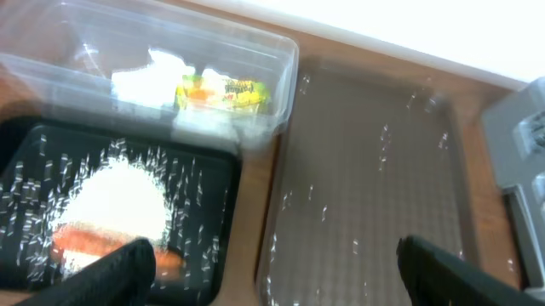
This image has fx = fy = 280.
Q1. Quick one: fingertip distance to the black tray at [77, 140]?
A1. It's 34.8 cm.

